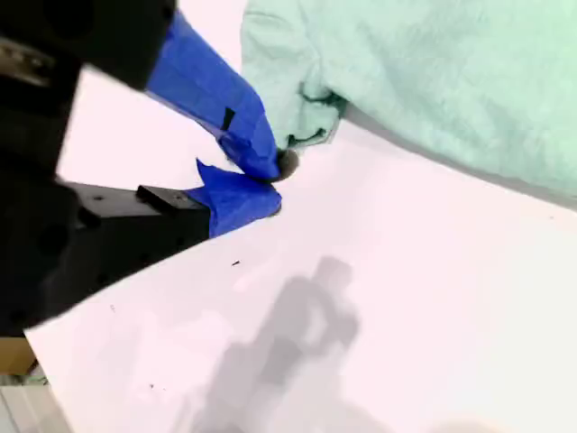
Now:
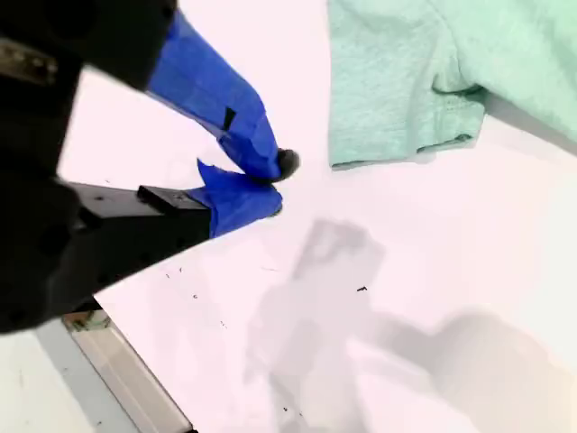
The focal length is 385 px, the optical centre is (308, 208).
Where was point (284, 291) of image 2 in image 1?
[159, 288]
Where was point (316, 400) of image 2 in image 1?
[157, 387]
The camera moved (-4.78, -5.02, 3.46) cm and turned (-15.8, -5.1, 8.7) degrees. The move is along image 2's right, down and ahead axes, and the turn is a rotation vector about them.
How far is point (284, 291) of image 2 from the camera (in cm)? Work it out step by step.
Match in image 1: (159, 288)
Lens distortion: too large to triangulate
Estimated depth ≈ 20.0 cm
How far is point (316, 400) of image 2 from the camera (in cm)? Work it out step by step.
Match in image 1: (157, 387)
Lens distortion: too large to triangulate
Estimated depth ≈ 18.2 cm
